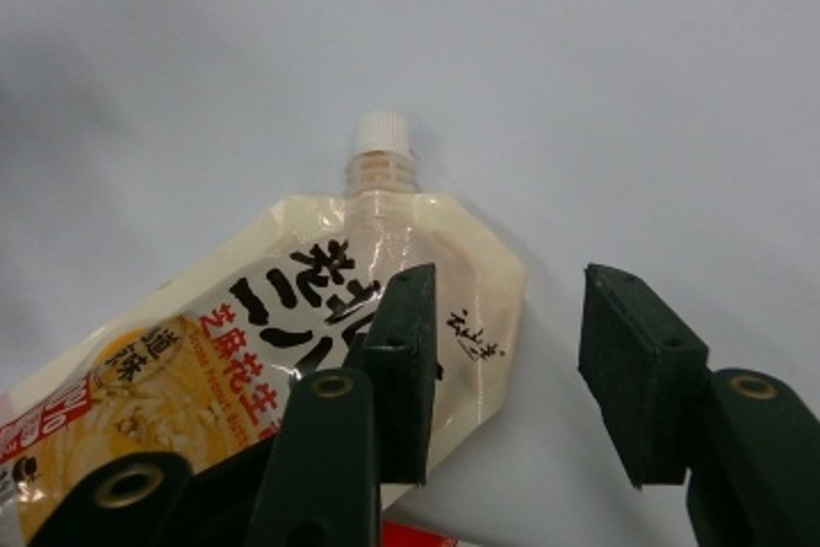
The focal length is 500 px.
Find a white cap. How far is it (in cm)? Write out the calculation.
Position in the image: (383, 128)
Edge pixels: (359, 131), (407, 135)
Span in pixels = √((407 - 359)² + (135 - 131)²) = 48 px
Physical span ≈ 1.5 cm
Depth = focal length × physical span / span in pixels = 500 × 1.5 / 48 = 15.6 cm
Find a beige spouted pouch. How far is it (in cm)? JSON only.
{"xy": [176, 379], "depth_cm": 12.0}
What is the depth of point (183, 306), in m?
0.140
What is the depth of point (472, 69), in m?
0.181
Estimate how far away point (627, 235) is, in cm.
14.8
